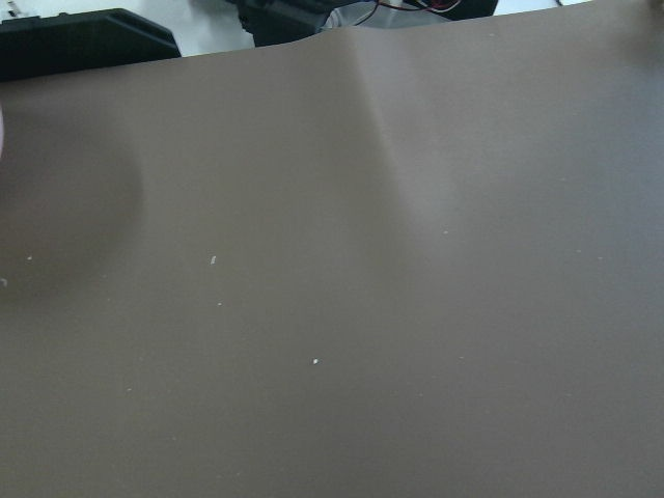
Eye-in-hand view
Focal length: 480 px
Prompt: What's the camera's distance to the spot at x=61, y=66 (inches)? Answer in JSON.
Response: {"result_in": 17.3}

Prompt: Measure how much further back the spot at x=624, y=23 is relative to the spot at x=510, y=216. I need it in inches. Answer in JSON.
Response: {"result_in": 2.6}

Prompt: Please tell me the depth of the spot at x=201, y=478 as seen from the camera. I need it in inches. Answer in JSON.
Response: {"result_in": 13.3}

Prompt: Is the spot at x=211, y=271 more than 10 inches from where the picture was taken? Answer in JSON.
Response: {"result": true}

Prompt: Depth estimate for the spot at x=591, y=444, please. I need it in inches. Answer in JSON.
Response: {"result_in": 13.7}

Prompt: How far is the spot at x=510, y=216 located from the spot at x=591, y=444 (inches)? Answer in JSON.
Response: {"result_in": 7.2}

